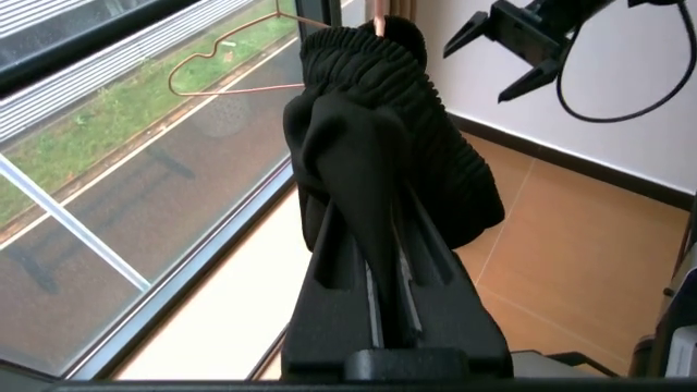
What is the depth value of the spot at column 145, row 316?
A: 0.83 meters
B: 1.34 meters
C: 2.15 meters
D: 3.46 meters
B
What is the depth value of the spot at column 541, row 60?
A: 0.44 meters
B: 0.25 meters
A
What is the depth value of the spot at column 95, row 87?
A: 0.50 meters
B: 0.26 meters
C: 0.93 meters
D: 0.14 meters
C
What is the depth value of the spot at column 271, row 321?
A: 0.82 meters
B: 0.50 meters
C: 1.36 meters
D: 0.30 meters
C
What is the depth value of the spot at column 119, row 344?
A: 1.27 meters
B: 0.68 meters
C: 2.37 meters
A
What is the depth value of the spot at column 649, row 146?
A: 0.85 meters
B: 1.44 meters
C: 2.43 meters
B
Estimate the camera's range to the spot at column 227, row 296.
A: 2.60 meters
B: 4.72 meters
C: 0.79 meters
D: 1.43 meters
D
